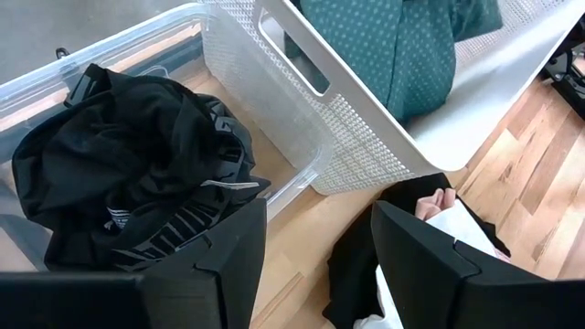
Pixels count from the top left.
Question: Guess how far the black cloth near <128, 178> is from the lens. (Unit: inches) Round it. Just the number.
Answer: 8

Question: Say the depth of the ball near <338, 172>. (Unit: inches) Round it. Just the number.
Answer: No ball in this image.

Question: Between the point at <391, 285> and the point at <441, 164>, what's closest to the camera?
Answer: point at <391, 285>

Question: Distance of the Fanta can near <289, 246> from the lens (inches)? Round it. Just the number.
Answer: Not in view.

